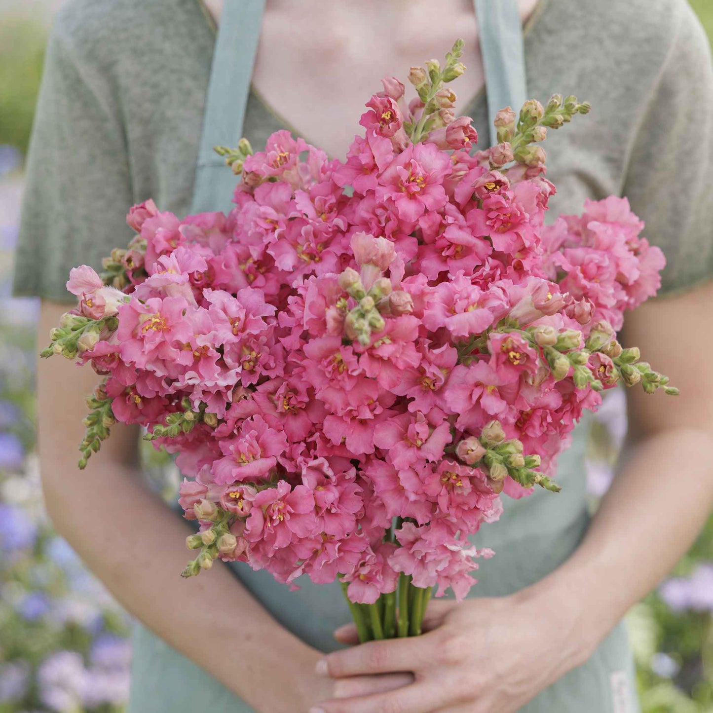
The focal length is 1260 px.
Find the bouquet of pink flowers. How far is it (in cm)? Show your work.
Location: (368, 345)
Endpoints: (81, 465), (633, 217)
Size in pixels = √((633 - 81)² + (465 - 217)²) = 605 px
True size ≈ 29.6 cm
Depth = focal length × true size / size in pixels = 1260 × 29.6 / 605 = 61.6 cm
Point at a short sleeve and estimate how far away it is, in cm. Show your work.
Location: (73, 169)
Endpoints: (60, 299), (75, 13)
Size in pixels = √((75 - 60)² + (299 - 13)²) = 286 px
True size ≈ 19.5 cm
Depth = focal length × true size / size in pixels = 1260 × 19.5 / 286 = 85.9 cm
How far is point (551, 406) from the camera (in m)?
0.604
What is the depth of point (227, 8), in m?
0.830
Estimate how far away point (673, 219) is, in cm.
87.4
